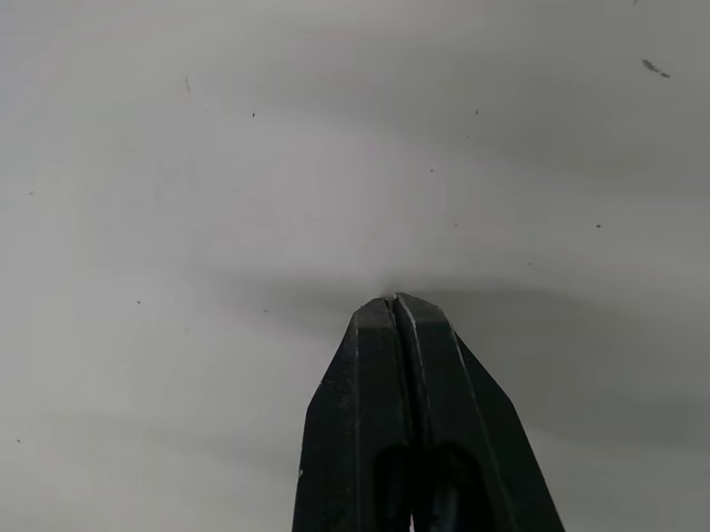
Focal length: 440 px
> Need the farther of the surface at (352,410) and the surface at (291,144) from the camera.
surface at (291,144)
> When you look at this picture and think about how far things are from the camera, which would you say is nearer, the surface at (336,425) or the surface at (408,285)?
surface at (336,425)
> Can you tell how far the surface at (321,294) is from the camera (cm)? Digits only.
11.2
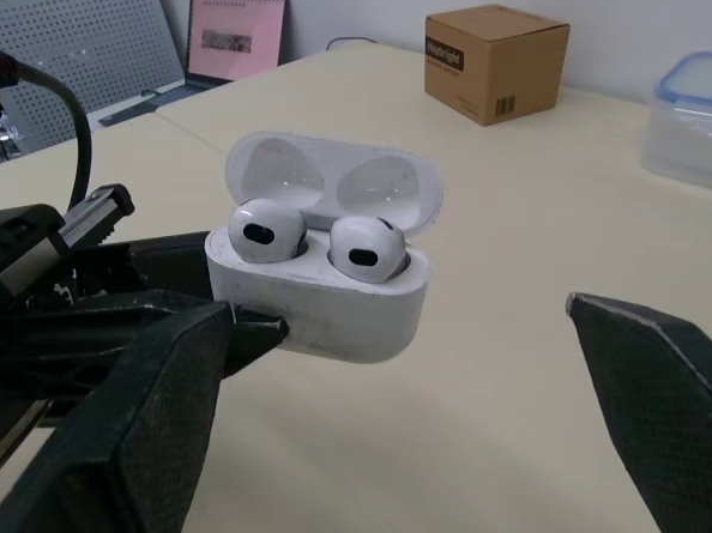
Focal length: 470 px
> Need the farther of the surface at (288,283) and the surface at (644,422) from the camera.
surface at (288,283)
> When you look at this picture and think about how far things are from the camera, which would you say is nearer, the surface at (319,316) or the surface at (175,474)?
surface at (175,474)
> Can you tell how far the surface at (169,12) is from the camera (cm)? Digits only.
118.5
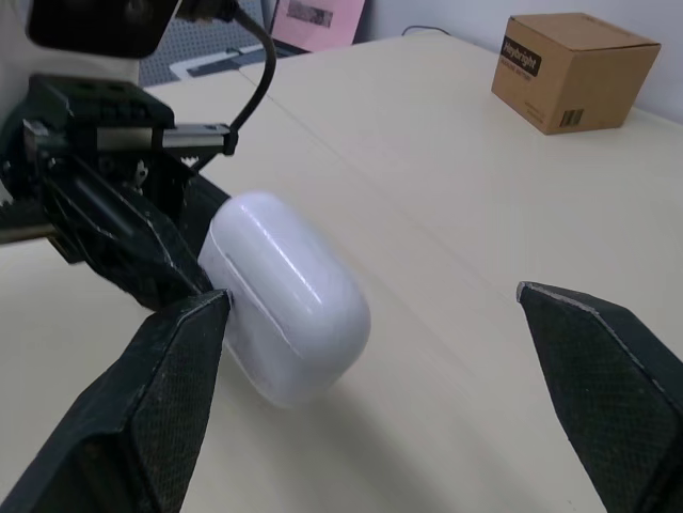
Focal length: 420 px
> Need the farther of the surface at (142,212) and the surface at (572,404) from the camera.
surface at (142,212)
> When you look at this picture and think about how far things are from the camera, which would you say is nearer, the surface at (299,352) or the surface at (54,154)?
surface at (299,352)
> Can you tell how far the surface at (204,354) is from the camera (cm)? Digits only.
8.4
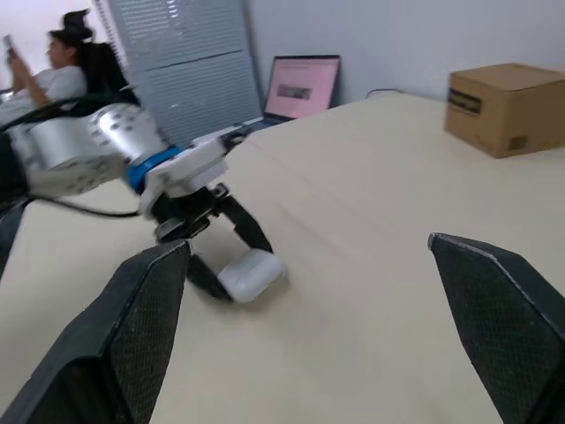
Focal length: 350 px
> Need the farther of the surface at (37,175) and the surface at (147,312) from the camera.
surface at (37,175)
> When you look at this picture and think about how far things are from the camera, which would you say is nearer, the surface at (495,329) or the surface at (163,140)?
surface at (495,329)
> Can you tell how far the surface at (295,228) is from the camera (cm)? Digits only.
40.0
